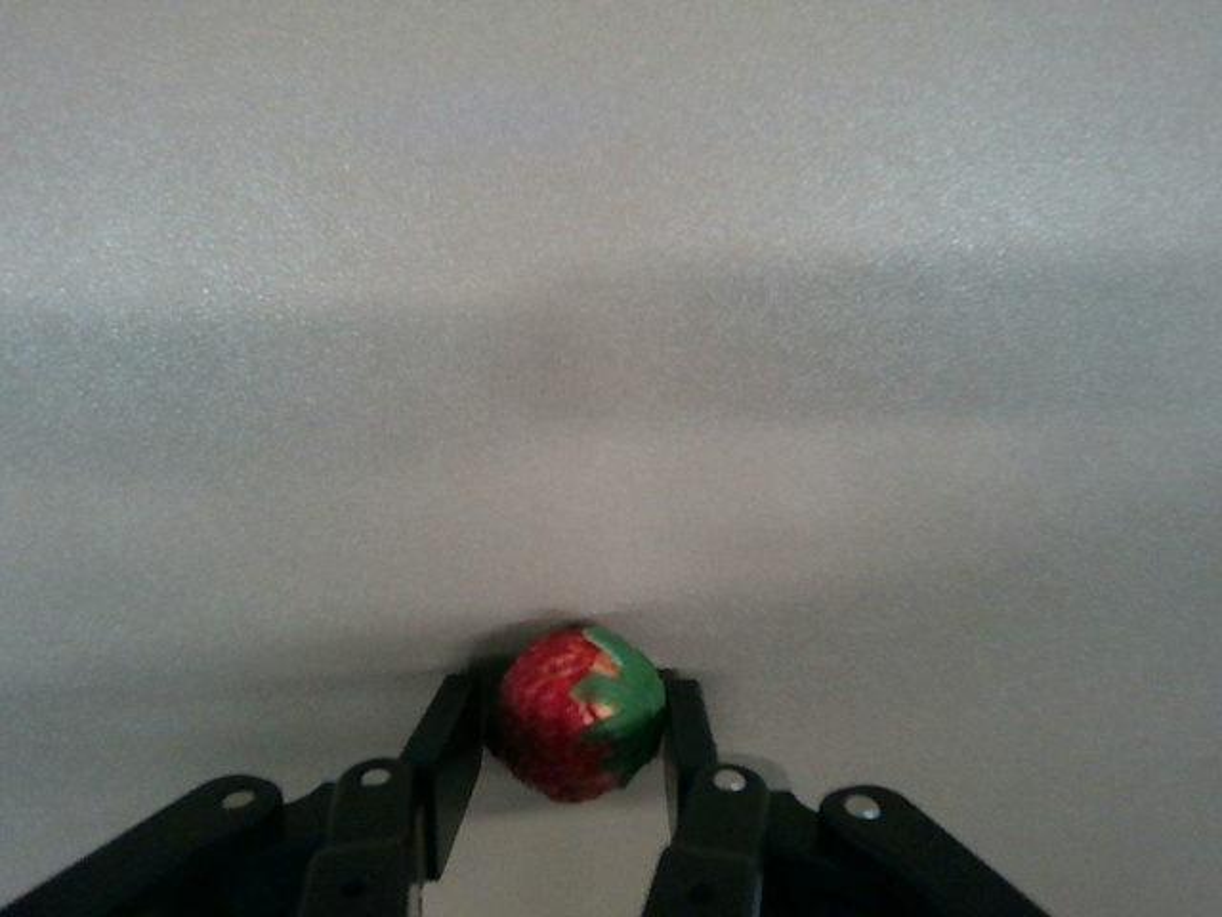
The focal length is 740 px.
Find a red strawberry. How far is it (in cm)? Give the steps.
Pixel: (579, 698)
Edges: (517, 775), (638, 654)
Span in the image = √((638 − 517)² + (775 − 654)²) = 171 px
Physical span ≈ 3.3 cm
Depth = focal length × physical span ÷ span in the image = 740 × 3.3 ÷ 171 = 14.3 cm
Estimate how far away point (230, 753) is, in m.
0.155
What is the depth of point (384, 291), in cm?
13.7
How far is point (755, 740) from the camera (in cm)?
15.9
